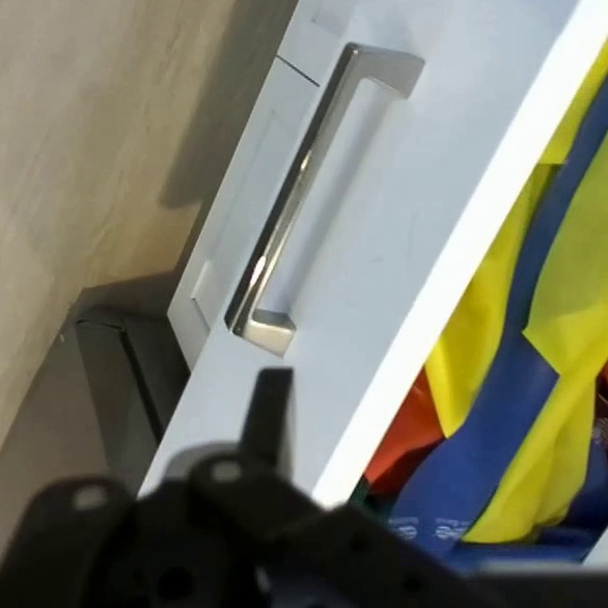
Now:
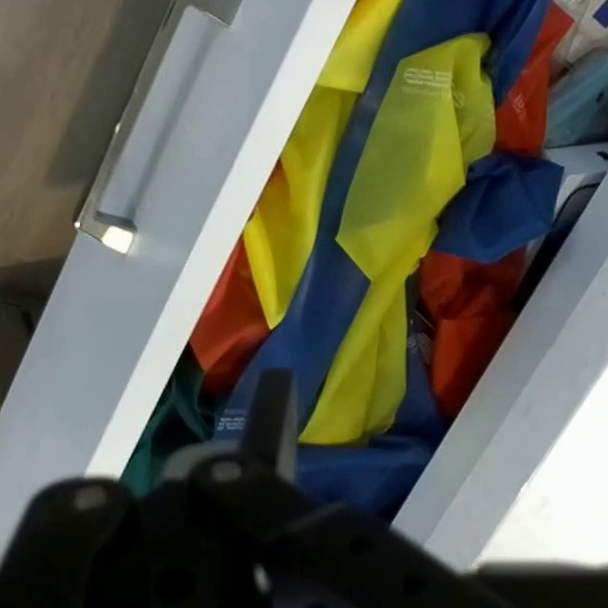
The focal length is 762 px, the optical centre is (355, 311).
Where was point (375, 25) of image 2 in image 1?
[586, 85]
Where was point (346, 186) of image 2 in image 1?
[534, 277]
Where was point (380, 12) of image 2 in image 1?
[594, 70]
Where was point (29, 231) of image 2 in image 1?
[125, 249]
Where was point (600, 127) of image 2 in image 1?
out of view
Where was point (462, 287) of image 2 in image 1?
out of view
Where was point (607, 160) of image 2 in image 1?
out of view
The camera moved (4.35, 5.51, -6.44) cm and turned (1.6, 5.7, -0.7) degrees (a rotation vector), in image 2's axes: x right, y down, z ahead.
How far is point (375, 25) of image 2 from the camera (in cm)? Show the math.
Same point in image 1: (586, 85)
Lens distortion: small
With the camera's turn undone = (586, 85) rotated by (-1.6, -5.7, 0.7) degrees = (506, 116)
Parallax in x = 506 − 375 = 131 px
Pixels from centre = 506 − 355 = 151 px
Depth = (focal length × move right − pixels from centre × move ahead) ÷ parallax = (762 × 4.35 − 151 × (-6.44)) ÷ 131 = (3314.7 − (-972.44)) ÷ 131 = 4287.14 ÷ 131 = 32.7 cm
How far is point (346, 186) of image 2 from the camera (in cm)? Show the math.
Same point in image 1: (534, 277)
Lens distortion: small
With the camera's turn undone = (534, 277) rotated by (-1.6, -5.7, 0.7) degrees = (456, 300)
Parallax in y = 300 − 186 = 114 px
Pixels from centre = 300 − 311 = -11 px
Depth = (focal length × move down − pixels from centre × move ahead) ÷ parallax = (762 × 5.51 − (-11) × (-6.44)) ÷ 114 = (4198.62 − 70.84) ÷ 114 = 4127.78 ÷ 114 = 36.2 cm
